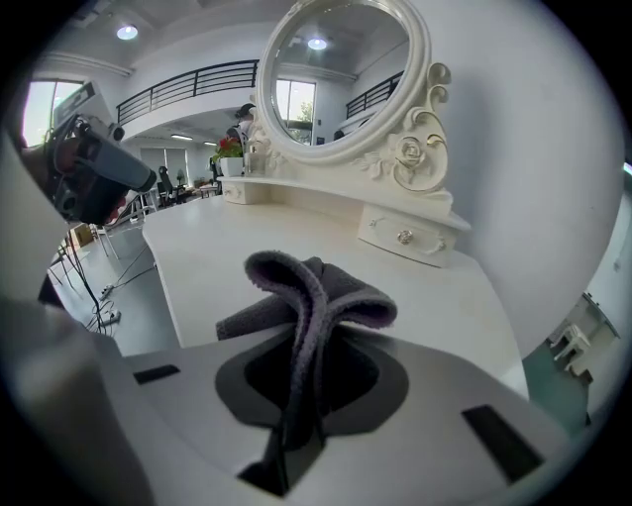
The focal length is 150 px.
Would you say the surface at (429, 309) is behind the surface at (332, 228), depth-wise, from the camera's view?
Answer: no
The surface at (337, 204) — depth? Measure in inches. Answer in a sentence.
Answer: From the lens, the surface at (337, 204) is about 15.9in away.
How far off is the surface at (207, 208) from the surface at (239, 224)? Measure in inches. Answer in a sentence.
Answer: As the crow flies, the surface at (239, 224) to the surface at (207, 208) is 9.0in.
The surface at (429, 309) is how far from the surface at (338, 178)? Measure in inches. Answer in a sentence.
Answer: The segment joining the surface at (338, 178) and the surface at (429, 309) has a length of 14.0in.
How far away does the surface at (239, 224) sit from the point where this was shot? Measure in inches. Answer in a sentence.
Answer: From the lens, the surface at (239, 224) is about 13.0in away.
At what distance from the camera does the surface at (338, 178) appear? Measure in inches. Answer in a sentence.
Answer: Measured from the camera, the surface at (338, 178) is 14.6in away.
Estimate the distance between the camera and the surface at (183, 178). Measure in inches. Answer in a sentence.
Answer: The image puts the surface at (183, 178) at a depth of 138.6in.
